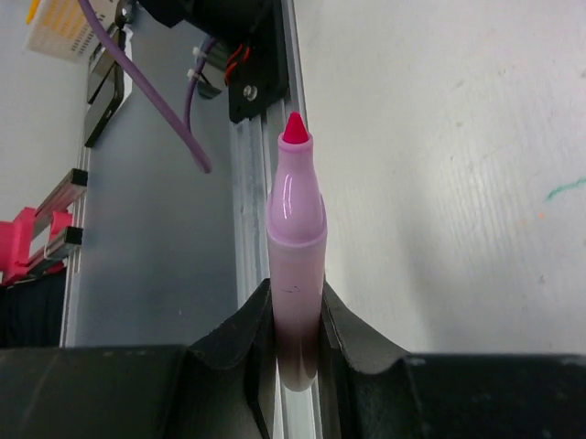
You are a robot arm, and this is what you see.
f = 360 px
### the depth at the point at [60, 171]?
about 79.1 cm

### For this image, is the point at [229, 48] less than 20 cm away from the camera? (yes/no)
no

### Depth-wise, the point at [494, 149] or the point at [126, 105]: which comes first?
the point at [494, 149]

### What's farther from the viewpoint: the point at [498, 140] or the point at [564, 245]?
the point at [498, 140]

